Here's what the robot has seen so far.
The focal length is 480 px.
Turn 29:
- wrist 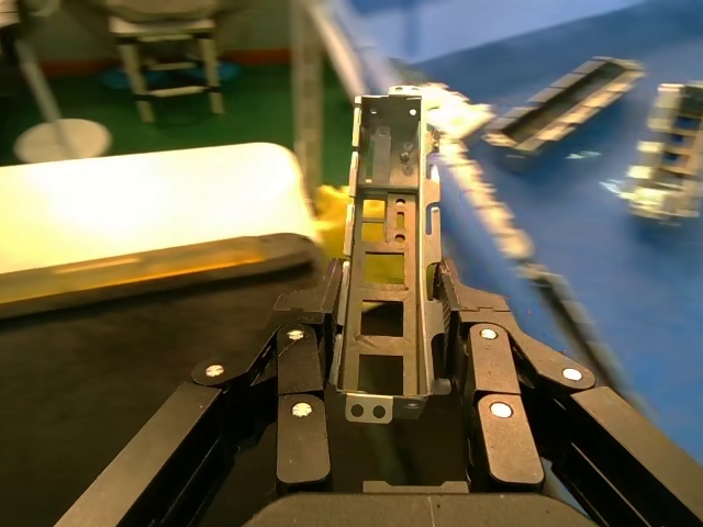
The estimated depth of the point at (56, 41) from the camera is 2244 mm.
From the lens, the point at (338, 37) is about 352 mm away.
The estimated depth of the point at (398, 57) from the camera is 381 mm.
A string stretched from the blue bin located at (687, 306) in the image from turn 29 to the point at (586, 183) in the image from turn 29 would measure 93 mm.
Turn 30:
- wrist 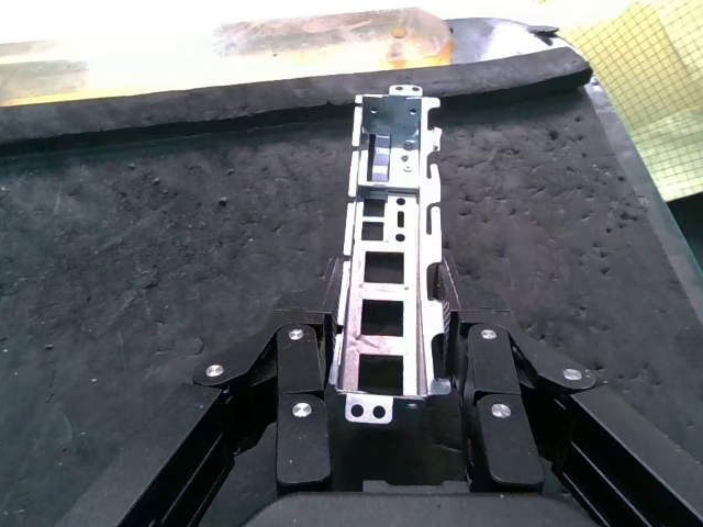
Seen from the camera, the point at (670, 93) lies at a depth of 288 mm.
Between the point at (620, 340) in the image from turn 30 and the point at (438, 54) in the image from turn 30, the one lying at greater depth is the point at (438, 54) in the image from turn 30.
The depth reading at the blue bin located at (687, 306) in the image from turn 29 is 244 mm.
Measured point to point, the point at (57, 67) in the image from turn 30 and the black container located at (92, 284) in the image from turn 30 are 117 mm apart.
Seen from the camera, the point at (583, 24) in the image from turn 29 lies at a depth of 393 mm.
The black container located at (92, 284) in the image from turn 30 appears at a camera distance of 182 mm.
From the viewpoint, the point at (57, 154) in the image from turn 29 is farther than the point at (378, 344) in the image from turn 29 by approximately 1766 mm.
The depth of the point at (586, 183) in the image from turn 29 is 294 mm.
